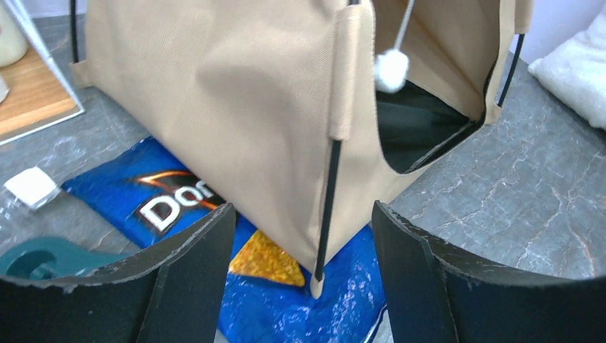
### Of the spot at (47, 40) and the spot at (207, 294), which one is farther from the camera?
spot at (47, 40)

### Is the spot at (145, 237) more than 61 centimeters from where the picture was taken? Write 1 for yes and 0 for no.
0

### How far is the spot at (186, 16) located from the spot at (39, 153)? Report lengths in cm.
23.2

